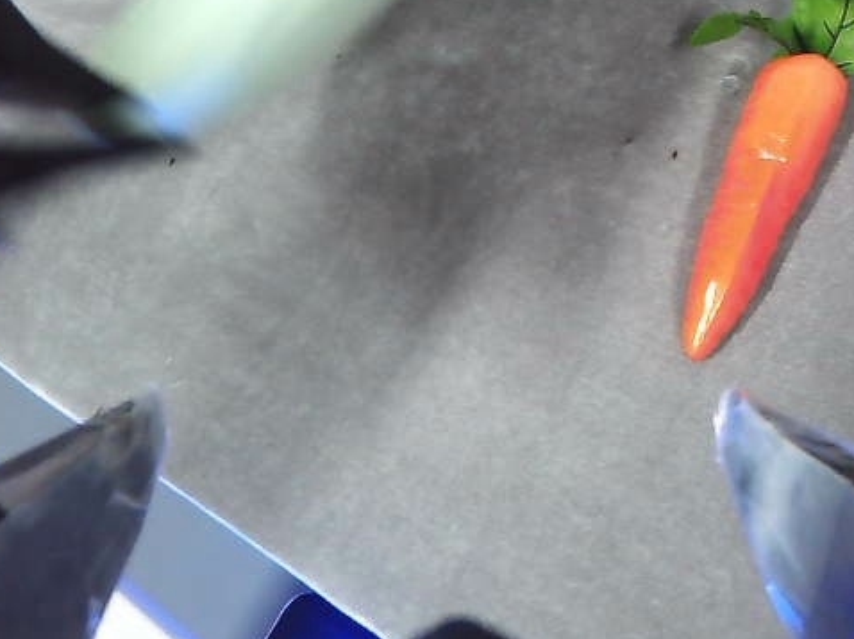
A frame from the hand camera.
the depth at the carrot? Use a full sentence. -> In camera coordinates, the carrot has a depth of 339 mm.
To get my fingers lined up with the carrot, which way and how far do I move sideways? Use a full sentence. -> Lining my fingers up with the carrot takes a sideways move of 143 mm to the right.
Quick one: in the hand's frame, is the carrot up or down from the tool line, and how far? Use a full sentence. -> In the gripper's frame, the carrot sits relative to its pointing line, up or down, at 3 mm up.
